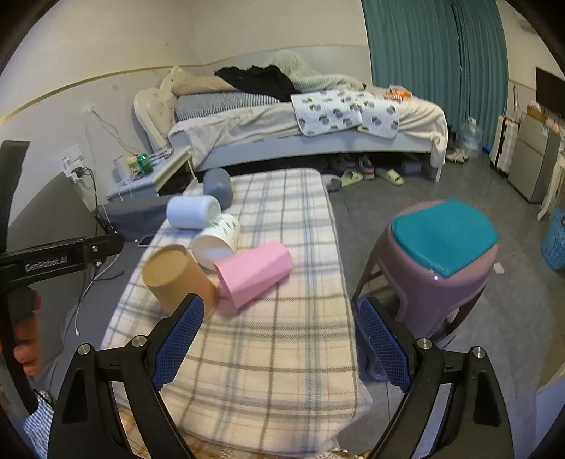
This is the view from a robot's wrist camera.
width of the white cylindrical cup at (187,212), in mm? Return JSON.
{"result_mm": 65}
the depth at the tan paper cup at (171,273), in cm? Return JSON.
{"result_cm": 23.8}
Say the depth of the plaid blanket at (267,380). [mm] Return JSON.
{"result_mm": 205}
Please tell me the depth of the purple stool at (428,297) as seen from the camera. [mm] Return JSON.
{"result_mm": 339}
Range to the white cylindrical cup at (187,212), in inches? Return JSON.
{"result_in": 15.7}
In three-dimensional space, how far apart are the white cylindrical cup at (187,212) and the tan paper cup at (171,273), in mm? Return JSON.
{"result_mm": 194}
